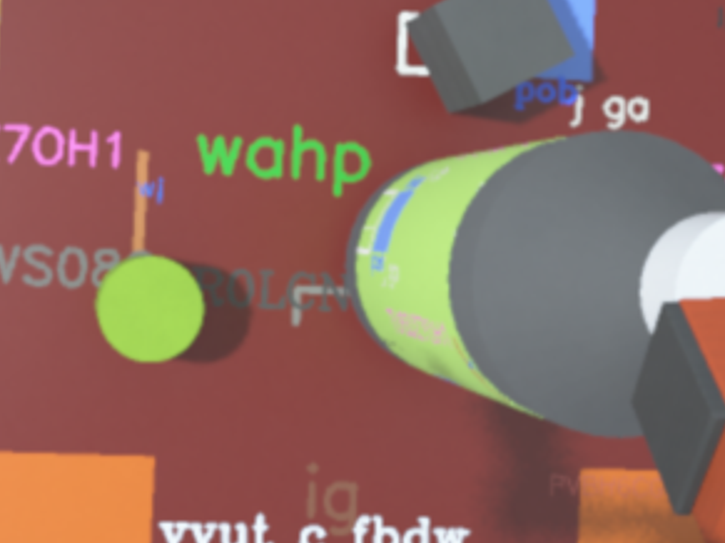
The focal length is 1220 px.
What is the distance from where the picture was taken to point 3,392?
14.30 inches

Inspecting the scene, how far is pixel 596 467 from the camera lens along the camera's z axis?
410 millimetres

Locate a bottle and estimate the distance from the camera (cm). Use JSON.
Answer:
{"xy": [571, 270], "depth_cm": 25.3}

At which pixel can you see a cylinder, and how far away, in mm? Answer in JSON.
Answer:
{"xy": [148, 307], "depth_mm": 348}

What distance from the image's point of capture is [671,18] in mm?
411

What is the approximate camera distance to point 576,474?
0.408 meters

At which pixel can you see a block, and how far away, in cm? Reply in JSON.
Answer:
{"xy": [489, 38], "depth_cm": 36.3}

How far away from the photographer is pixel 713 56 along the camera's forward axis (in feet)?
1.361

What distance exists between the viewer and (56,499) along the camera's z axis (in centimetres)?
36.8
